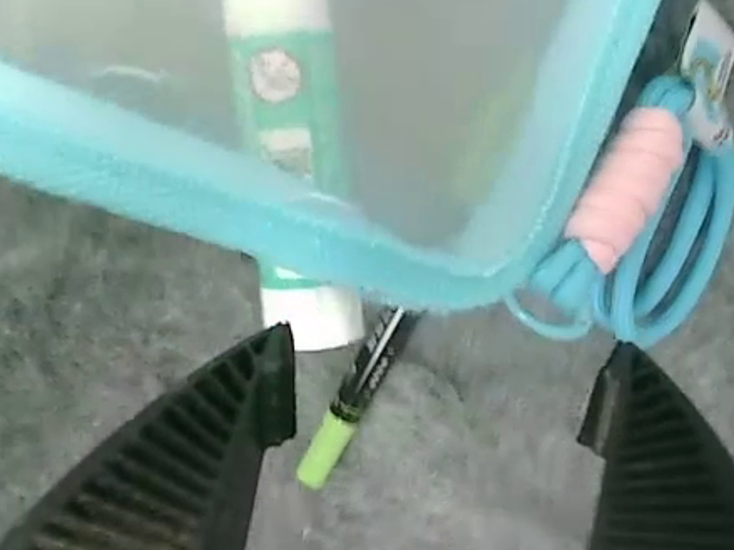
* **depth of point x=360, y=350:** 22.3 cm.
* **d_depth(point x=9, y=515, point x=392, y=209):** 4.4 cm.
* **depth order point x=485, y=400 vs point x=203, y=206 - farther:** Point x=485, y=400.
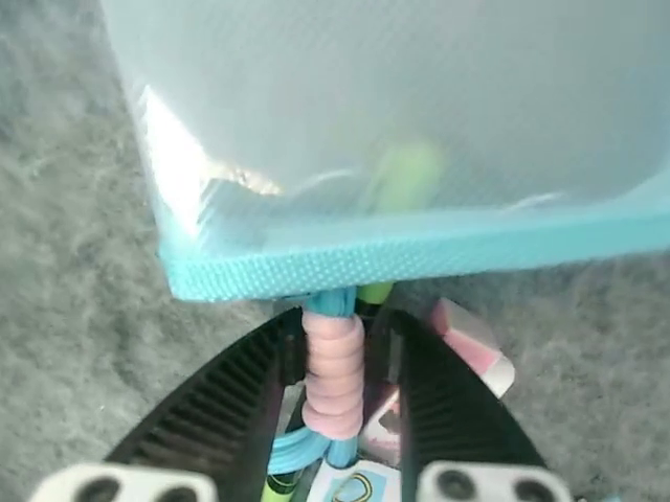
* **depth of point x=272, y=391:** 10.8 cm.
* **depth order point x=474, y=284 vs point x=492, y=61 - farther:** Point x=474, y=284.
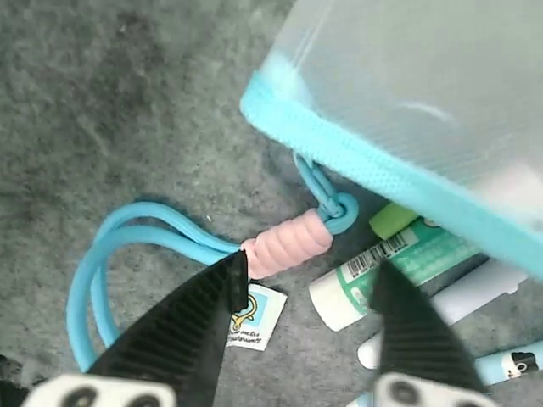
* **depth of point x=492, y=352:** 16.6 cm.
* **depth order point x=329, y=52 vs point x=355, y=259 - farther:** Point x=355, y=259.
